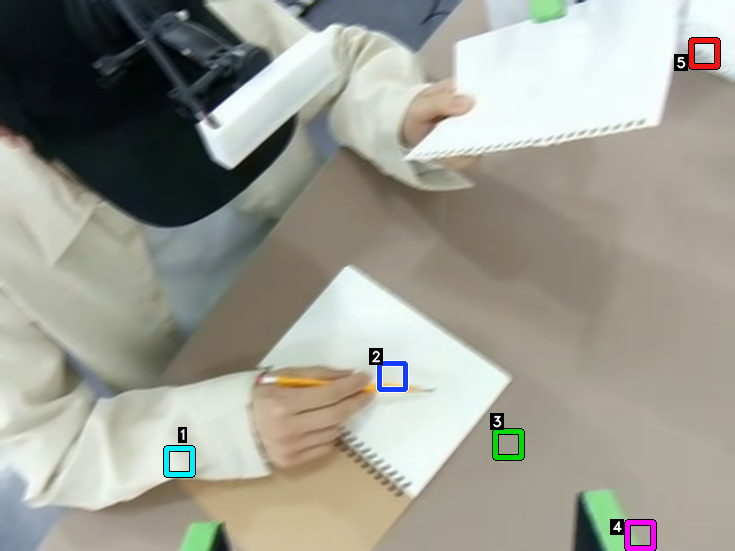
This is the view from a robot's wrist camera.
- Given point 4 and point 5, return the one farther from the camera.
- Point 5
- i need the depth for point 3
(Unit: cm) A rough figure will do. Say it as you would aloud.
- Fifty-four centimetres
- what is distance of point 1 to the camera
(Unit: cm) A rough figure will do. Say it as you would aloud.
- Fifty-four centimetres
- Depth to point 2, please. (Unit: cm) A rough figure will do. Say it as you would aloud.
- Fifty-nine centimetres
